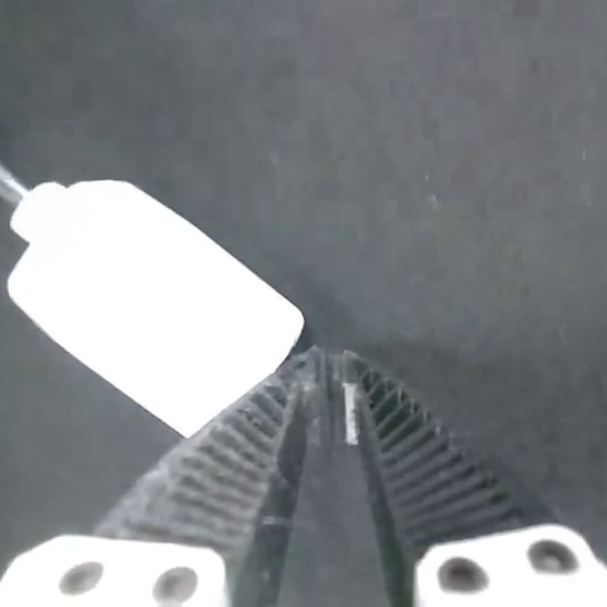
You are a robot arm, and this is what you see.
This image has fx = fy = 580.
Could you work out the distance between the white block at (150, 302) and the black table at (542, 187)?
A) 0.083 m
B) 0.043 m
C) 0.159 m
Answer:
A
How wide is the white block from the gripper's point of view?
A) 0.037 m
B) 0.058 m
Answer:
A
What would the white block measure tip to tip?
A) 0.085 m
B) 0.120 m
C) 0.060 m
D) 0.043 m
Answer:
C
